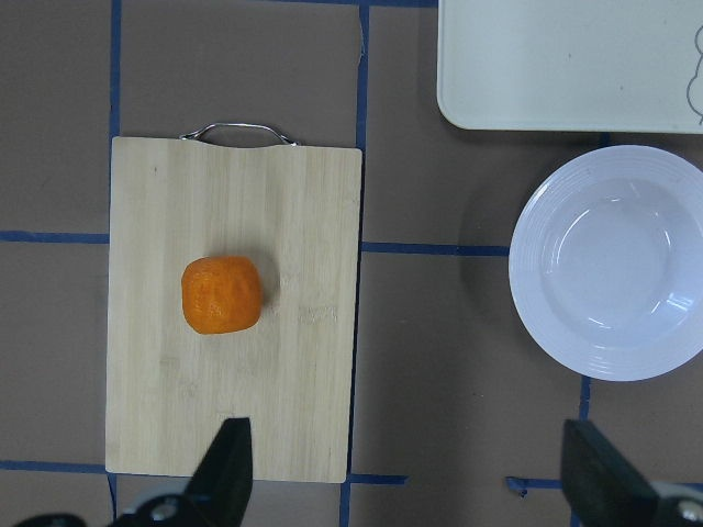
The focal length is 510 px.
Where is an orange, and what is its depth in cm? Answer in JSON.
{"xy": [221, 286], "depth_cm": 44.9}
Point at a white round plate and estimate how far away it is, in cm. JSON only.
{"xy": [606, 247], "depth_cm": 50.7}
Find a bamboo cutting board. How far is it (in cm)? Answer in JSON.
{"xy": [277, 205], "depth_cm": 50.4}
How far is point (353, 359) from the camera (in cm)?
51.9
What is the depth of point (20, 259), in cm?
51.1
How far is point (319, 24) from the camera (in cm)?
49.6
